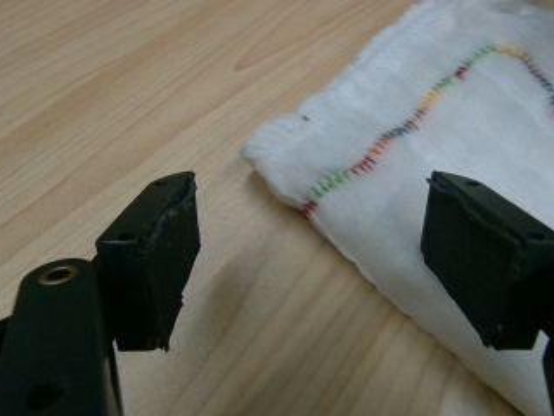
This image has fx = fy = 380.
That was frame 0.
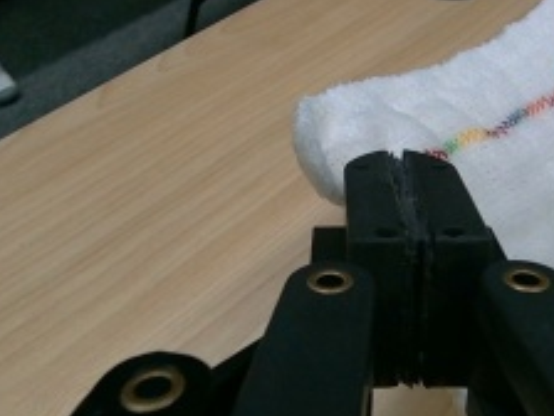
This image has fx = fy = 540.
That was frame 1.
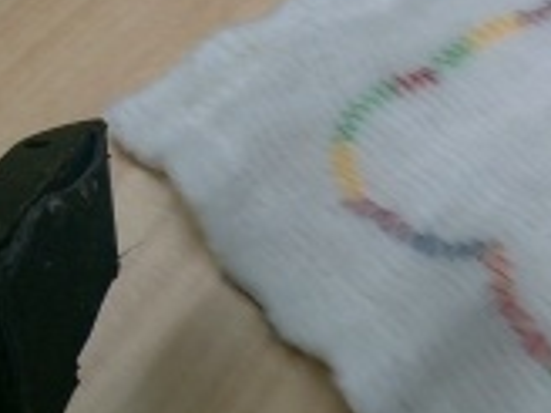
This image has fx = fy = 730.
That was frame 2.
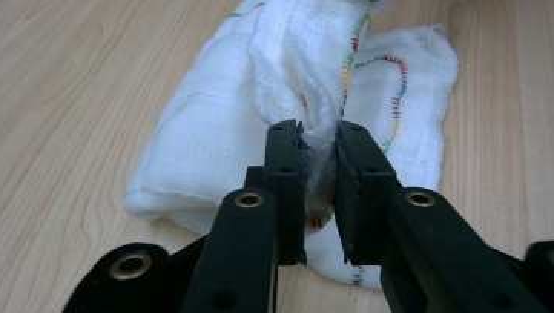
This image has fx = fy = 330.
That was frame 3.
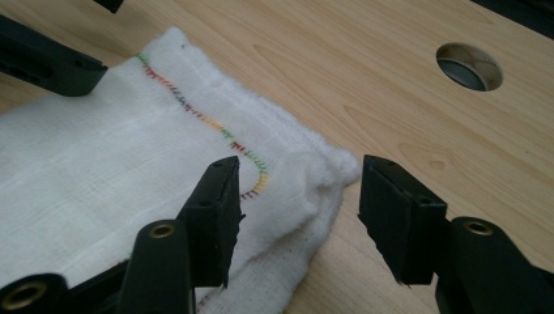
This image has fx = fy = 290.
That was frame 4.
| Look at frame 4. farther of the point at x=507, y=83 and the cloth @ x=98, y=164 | The point at x=507, y=83. |
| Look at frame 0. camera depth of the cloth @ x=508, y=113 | 0.129 metres. |
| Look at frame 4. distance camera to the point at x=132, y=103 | 0.155 metres. |
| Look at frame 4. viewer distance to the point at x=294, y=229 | 0.131 metres. |
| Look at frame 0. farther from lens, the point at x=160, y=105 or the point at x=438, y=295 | The point at x=160, y=105. |
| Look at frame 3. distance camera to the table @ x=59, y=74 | 0.221 metres. |
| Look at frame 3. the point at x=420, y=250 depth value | 0.060 metres. |
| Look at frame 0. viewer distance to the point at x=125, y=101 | 0.152 metres. |
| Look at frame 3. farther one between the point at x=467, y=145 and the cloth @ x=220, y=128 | The point at x=467, y=145. |
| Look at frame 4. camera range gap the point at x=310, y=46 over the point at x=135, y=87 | 0.042 metres. |
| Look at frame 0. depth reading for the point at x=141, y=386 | 0.107 metres. |
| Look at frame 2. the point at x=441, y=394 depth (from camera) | 0.117 metres. |
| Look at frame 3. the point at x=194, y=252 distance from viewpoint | 0.072 metres. |
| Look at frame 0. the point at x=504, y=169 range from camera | 0.114 metres. |
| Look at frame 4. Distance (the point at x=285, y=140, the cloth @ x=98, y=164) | 0.094 metres. |
